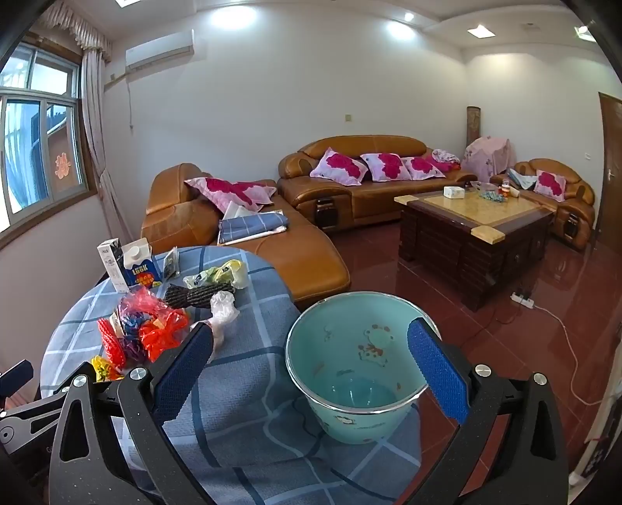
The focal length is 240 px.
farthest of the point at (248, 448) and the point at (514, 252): point at (514, 252)
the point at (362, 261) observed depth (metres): 1.70
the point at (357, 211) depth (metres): 2.03
